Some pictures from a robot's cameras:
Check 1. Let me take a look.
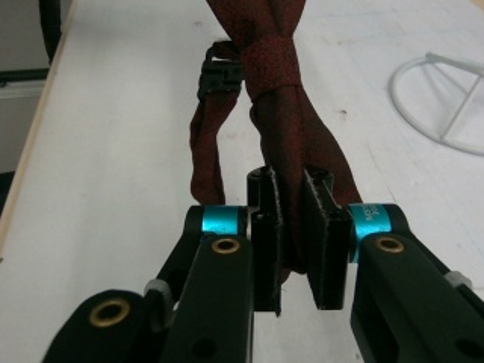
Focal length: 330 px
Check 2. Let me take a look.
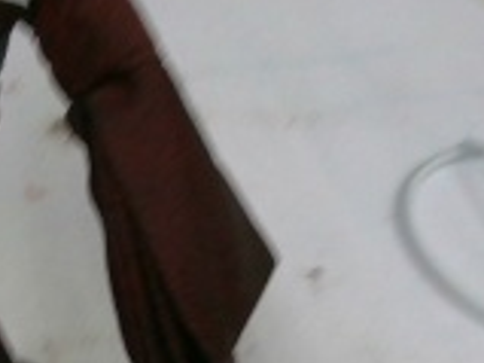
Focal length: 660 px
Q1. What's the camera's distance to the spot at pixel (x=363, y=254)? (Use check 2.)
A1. 31.3 centimeters or so.

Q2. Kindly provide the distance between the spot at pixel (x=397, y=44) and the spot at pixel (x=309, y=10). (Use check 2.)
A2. Roughly 7.0 centimeters.

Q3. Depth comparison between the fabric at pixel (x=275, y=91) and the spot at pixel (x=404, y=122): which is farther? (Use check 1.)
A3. The spot at pixel (x=404, y=122) is the more distant one.

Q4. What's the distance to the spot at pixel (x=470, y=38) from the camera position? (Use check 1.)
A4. 36.6 centimeters from the camera.

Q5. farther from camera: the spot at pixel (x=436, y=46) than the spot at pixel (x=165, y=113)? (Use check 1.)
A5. Yes

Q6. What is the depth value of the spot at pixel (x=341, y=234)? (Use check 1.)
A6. That's 7.2 centimeters.

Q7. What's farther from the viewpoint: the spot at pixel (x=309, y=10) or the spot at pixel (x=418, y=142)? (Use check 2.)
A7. That would be the spot at pixel (x=309, y=10).

